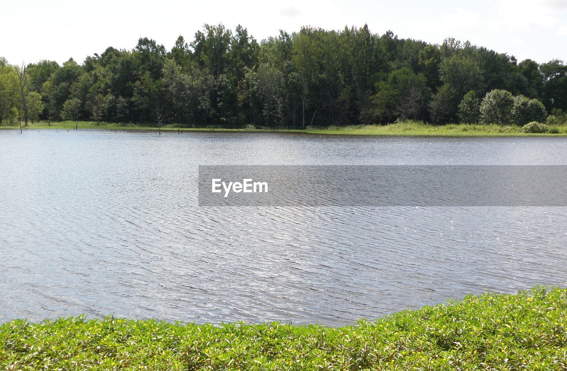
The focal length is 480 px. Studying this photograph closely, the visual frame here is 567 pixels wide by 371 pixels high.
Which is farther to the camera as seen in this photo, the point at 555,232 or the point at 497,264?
the point at 555,232

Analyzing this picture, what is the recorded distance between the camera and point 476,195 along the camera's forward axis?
79.5ft

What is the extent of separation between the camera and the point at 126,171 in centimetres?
3241

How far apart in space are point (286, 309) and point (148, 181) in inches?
780

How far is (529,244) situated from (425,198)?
29.3 feet

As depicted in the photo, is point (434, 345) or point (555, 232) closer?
point (434, 345)

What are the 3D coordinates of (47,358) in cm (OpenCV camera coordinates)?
(-319, 234, 648)

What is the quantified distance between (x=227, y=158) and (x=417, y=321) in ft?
120

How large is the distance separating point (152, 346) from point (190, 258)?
6.40 m

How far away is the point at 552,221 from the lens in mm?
18094

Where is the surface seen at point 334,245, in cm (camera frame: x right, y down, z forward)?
(156, 183, 1460)

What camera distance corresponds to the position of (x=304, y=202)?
21.8 meters

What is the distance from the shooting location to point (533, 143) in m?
67.2

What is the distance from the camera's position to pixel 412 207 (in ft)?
68.7

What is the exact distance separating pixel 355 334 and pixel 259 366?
165cm

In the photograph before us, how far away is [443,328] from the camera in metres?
7.35

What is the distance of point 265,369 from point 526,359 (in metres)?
3.48

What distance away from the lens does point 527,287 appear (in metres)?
10.8

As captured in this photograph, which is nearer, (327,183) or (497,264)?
(497,264)

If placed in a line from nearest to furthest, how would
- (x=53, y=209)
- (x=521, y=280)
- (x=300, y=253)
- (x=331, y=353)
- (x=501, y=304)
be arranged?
(x=331, y=353) < (x=501, y=304) < (x=521, y=280) < (x=300, y=253) < (x=53, y=209)

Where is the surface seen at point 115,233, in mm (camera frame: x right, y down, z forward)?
(-5522, 1564, 15773)

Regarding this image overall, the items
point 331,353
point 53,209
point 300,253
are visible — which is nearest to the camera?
point 331,353

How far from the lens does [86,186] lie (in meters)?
25.6
